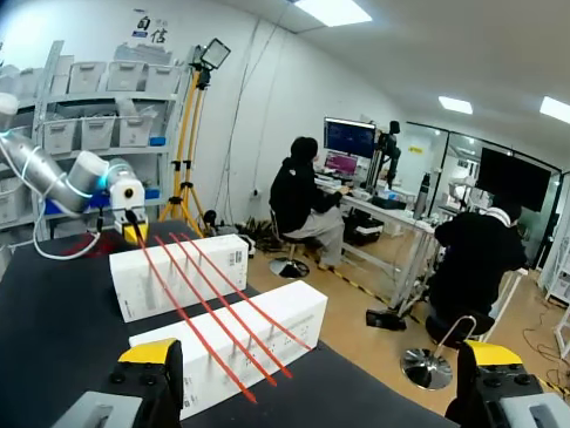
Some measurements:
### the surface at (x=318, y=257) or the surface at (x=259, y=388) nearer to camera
The surface at (x=259, y=388)

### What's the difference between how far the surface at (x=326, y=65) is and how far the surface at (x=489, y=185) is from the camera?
About 1.78 meters

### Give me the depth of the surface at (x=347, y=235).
About 3.13 meters

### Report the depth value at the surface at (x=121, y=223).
About 0.45 meters

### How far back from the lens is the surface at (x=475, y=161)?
About 4.28 meters

